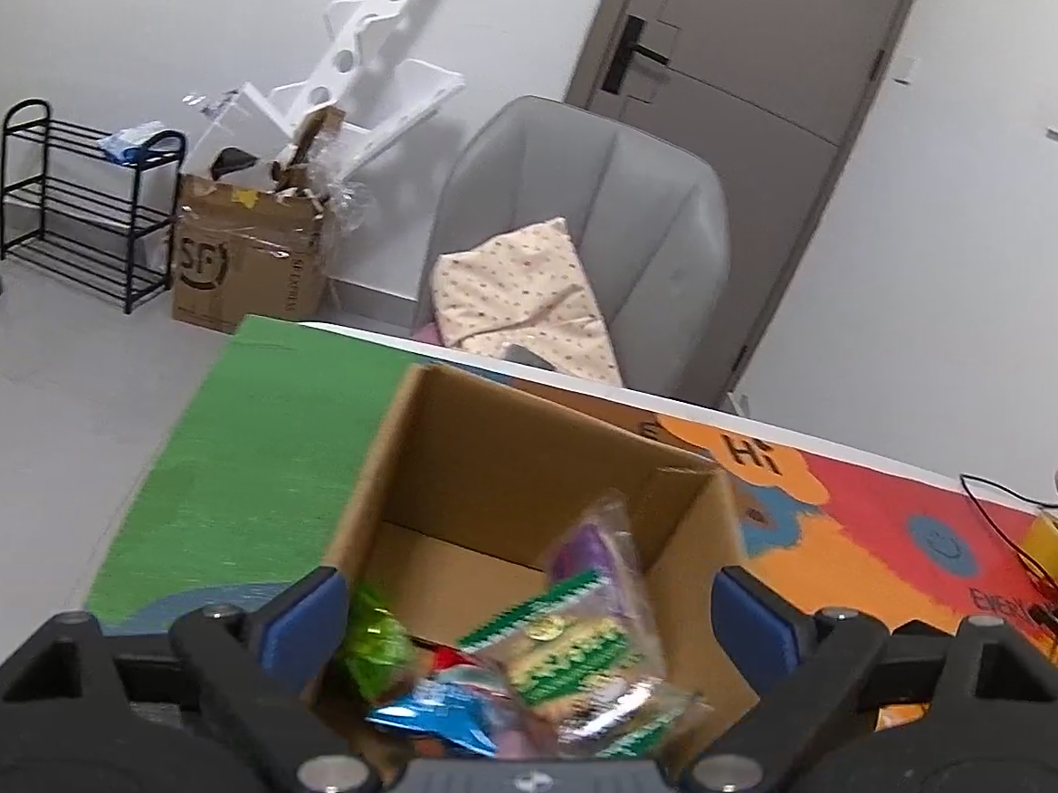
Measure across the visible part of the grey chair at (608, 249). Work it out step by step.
Physical size: about 47.9 cm
Endpoints: (438, 201), (727, 283)
Size in the image = sqrt((727 - 438)^2 + (283 - 201)^2) = 300 px
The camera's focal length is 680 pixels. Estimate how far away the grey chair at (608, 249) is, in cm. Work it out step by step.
Depth = focal length * physical size / size in the image = 680 * 47.9 / 300 = 108.6 cm
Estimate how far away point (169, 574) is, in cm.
28.6
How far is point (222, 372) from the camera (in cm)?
43.0
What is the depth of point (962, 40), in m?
1.350
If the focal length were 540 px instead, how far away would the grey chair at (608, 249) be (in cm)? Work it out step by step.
Depth = focal length * physical size / size in the image = 540 * 47.9 / 300 = 86.2 cm
